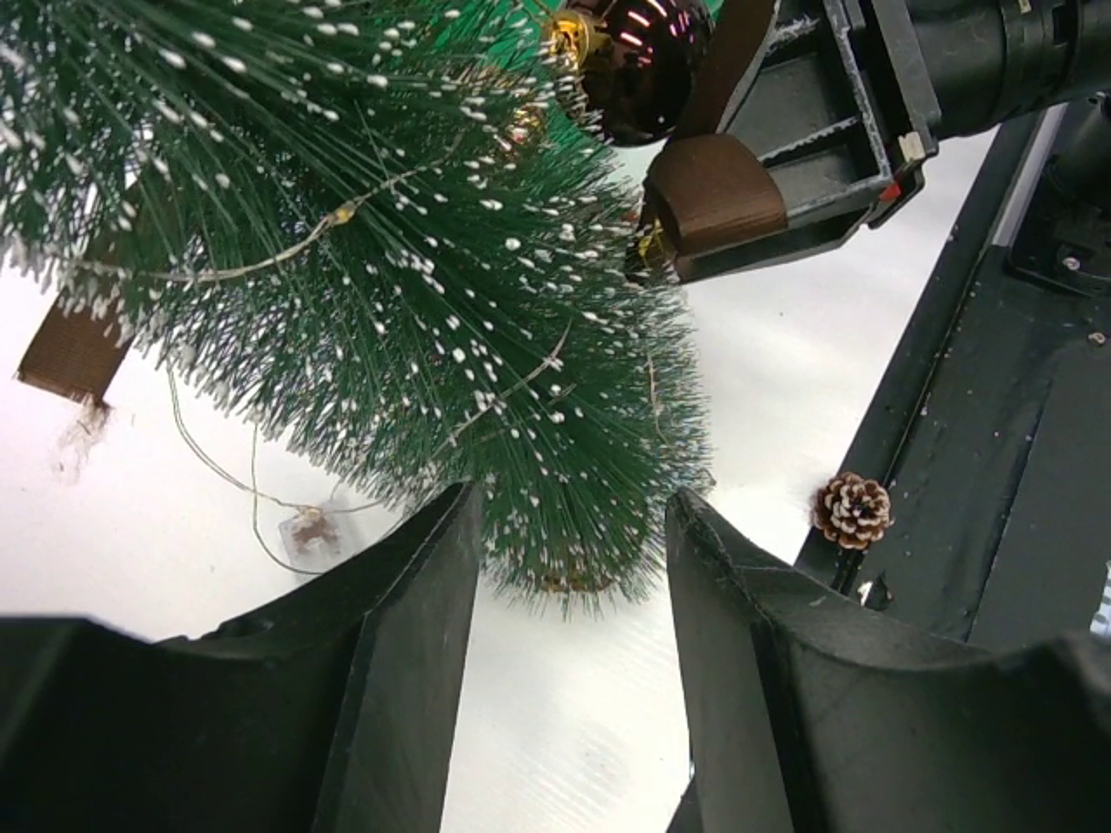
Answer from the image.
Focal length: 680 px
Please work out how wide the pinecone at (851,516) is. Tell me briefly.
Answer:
That'd be about 1.6 inches.
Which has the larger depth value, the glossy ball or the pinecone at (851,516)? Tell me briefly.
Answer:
The more distant is the pinecone.
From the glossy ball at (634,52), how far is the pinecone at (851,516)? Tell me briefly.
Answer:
11.5 inches
